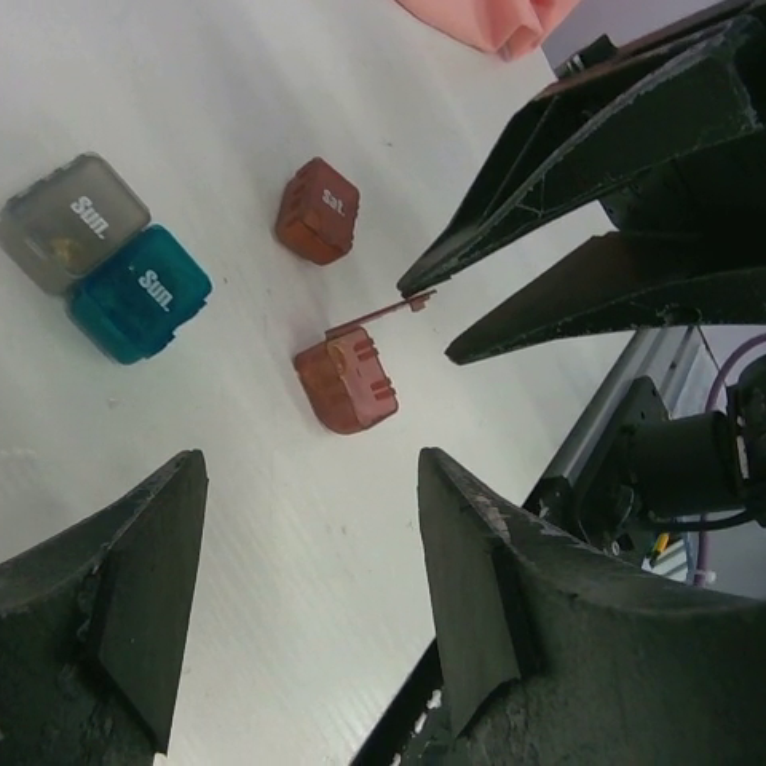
the grey container width ... 2.8 cm
the grey container size along longest axis ... 4.0 cm
estimated depth of the grey container ... 17.9 cm
